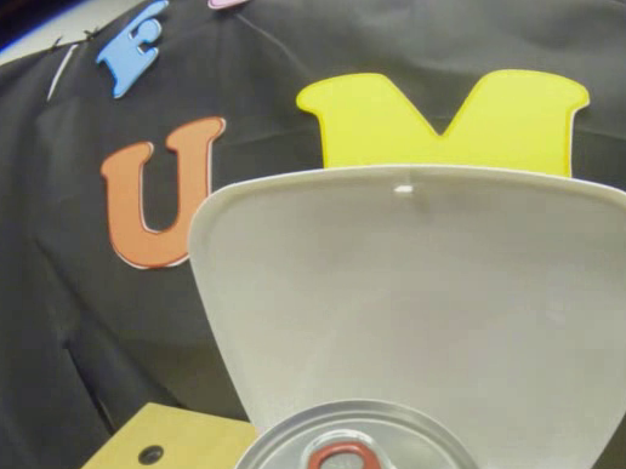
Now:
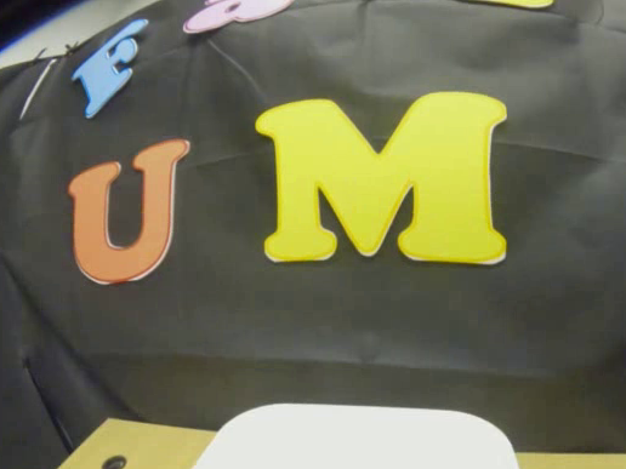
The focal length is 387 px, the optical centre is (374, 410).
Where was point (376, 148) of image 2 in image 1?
[438, 128]
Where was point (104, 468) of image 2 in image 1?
[141, 458]
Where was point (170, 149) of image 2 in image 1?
[205, 128]
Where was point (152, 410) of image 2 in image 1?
[192, 397]
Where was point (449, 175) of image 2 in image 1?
[525, 162]
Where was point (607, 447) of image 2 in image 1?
out of view
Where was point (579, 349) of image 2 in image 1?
out of view
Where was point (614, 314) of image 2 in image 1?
out of view
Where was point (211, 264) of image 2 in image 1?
hidden
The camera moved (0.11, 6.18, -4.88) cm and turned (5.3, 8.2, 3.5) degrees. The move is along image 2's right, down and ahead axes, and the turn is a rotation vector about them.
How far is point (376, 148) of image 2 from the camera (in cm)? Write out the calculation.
In image 1: (438, 128)
Lens distortion: too large to triangulate
Depth by eye ~ 41.1 cm
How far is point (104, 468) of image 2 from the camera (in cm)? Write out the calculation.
In image 1: (141, 458)
Lens distortion: too large to triangulate
Depth by eye ~ 57.4 cm
